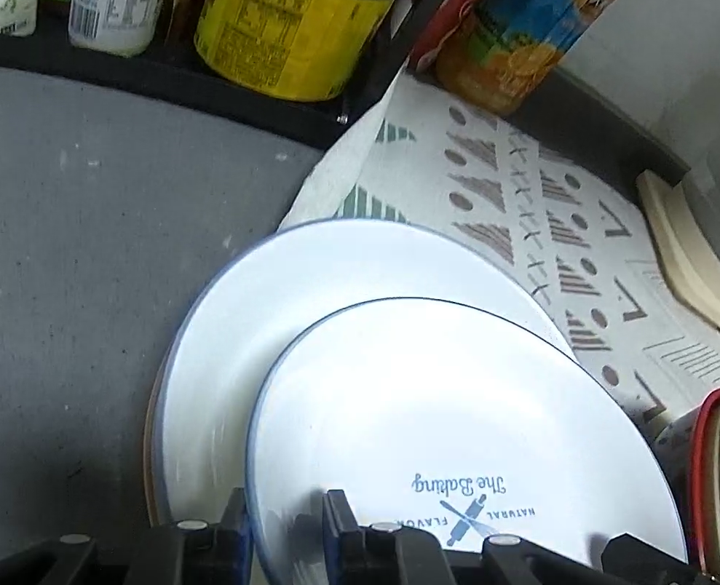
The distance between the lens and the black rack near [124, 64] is 0.263 m.
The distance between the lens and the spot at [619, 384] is 0.332 m.
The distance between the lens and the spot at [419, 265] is 0.224 m.
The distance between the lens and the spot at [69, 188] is 0.229 m.
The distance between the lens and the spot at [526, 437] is 0.202 m.
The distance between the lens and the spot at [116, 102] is 0.270 m.
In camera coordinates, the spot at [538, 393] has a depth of 0.209 m.
